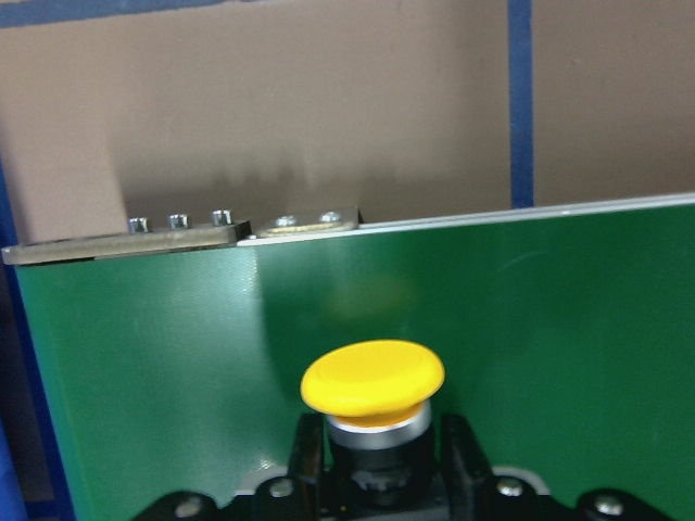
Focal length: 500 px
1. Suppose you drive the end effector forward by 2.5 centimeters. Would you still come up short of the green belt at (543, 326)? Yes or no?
no
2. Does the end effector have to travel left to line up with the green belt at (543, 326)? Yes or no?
no
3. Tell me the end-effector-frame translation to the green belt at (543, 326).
right 5.2 centimeters, up 3.5 centimeters, forward 1.1 centimeters
